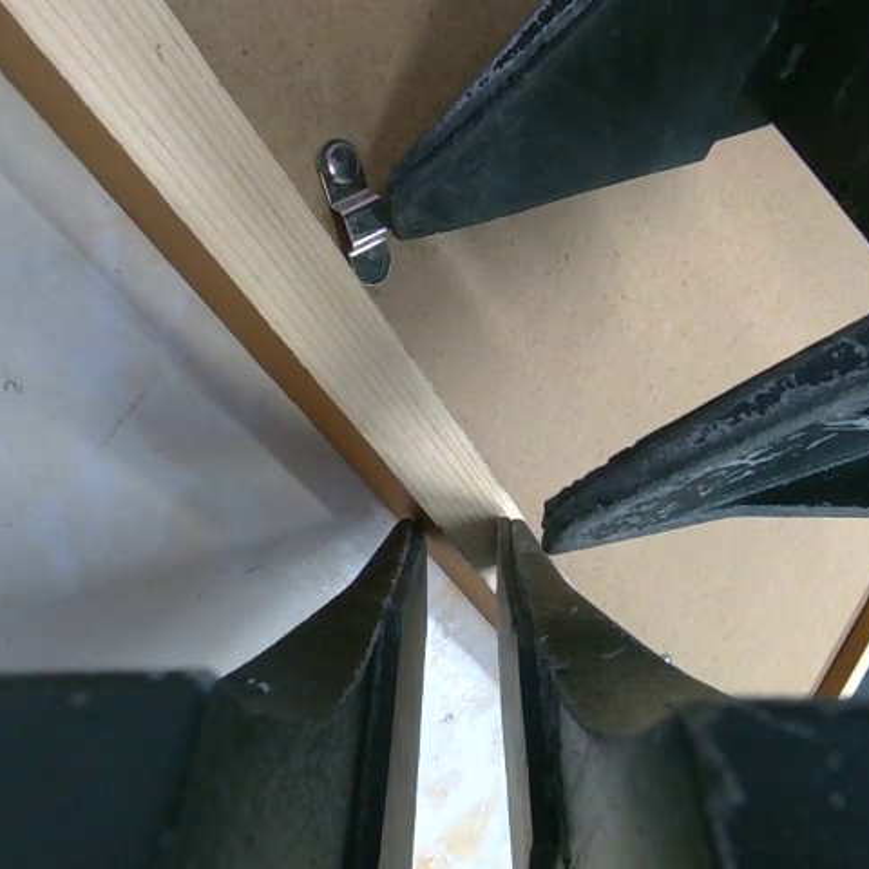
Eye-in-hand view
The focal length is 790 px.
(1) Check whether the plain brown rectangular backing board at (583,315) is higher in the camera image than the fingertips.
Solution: yes
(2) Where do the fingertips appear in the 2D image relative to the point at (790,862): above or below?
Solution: above
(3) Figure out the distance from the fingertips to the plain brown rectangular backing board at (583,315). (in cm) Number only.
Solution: 5.4
